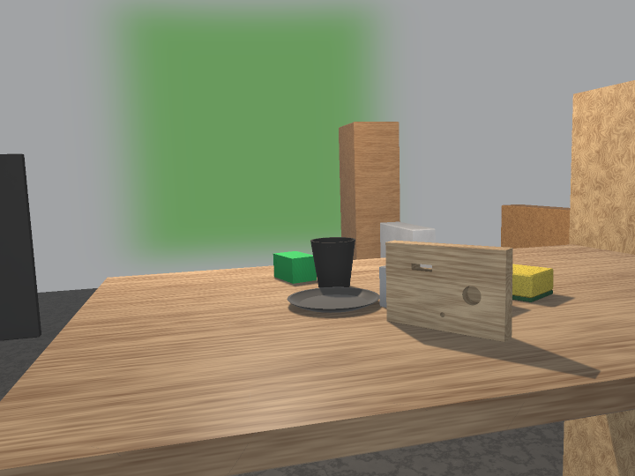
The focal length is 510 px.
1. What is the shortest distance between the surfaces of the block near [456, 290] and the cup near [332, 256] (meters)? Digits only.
0.171
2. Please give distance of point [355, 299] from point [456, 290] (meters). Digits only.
0.202
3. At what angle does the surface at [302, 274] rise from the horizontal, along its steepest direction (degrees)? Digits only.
90
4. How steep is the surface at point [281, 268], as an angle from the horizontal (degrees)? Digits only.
90
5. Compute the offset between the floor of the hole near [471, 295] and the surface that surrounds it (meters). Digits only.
0.014
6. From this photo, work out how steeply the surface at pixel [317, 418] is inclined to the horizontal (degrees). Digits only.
0
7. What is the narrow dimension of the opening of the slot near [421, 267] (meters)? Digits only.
0.008
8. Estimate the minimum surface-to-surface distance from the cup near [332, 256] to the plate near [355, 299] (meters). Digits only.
0.024
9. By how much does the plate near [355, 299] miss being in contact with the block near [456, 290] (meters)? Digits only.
0.043
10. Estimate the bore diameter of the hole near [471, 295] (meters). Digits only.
0.022
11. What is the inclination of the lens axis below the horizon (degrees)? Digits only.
7
